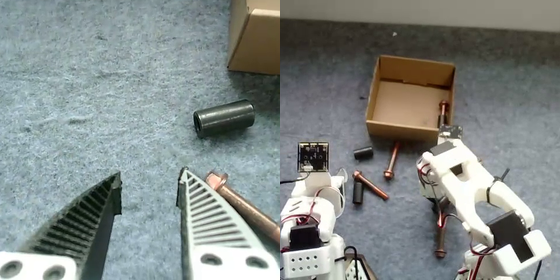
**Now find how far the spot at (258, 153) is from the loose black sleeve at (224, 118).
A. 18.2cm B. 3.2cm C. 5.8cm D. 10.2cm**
B

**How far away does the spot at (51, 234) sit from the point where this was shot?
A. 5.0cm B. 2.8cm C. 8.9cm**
C

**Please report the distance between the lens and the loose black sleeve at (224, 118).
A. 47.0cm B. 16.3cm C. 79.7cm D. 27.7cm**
B

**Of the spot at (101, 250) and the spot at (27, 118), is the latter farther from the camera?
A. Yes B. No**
A

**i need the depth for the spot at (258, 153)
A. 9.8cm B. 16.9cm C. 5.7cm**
B

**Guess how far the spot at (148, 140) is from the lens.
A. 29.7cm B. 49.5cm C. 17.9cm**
C

